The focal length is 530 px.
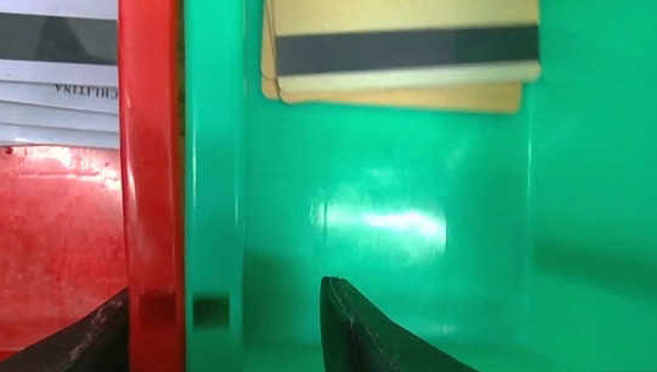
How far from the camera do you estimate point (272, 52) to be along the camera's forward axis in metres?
0.17

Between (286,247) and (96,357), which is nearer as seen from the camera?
(96,357)

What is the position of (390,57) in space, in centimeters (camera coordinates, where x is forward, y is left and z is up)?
(17.2, -1.9, 4.0)

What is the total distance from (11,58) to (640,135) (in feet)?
0.58

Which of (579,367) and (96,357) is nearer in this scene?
(96,357)

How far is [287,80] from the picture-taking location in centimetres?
16.6

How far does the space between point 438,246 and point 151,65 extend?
4.83 inches

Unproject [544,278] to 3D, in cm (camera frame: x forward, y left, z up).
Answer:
(18.5, -7.2, -3.1)

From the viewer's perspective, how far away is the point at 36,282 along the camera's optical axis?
15.7 cm

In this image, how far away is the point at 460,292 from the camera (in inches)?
7.33

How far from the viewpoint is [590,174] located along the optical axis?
17.0 cm

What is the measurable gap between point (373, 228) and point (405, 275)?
0.02 meters

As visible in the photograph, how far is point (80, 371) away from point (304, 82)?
113mm

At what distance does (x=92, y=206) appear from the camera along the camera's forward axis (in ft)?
0.53

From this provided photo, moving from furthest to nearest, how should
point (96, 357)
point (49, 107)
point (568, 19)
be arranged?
point (568, 19)
point (49, 107)
point (96, 357)

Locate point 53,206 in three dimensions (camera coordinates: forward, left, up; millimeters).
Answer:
(159, 87, -6)

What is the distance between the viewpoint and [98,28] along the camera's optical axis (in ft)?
0.50

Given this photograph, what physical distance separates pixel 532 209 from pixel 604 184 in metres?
0.03

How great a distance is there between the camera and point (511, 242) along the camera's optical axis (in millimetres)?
190

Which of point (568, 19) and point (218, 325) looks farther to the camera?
point (568, 19)

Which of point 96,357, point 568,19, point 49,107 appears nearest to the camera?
point 96,357

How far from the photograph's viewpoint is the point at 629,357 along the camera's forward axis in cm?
15.6

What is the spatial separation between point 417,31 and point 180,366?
127 mm
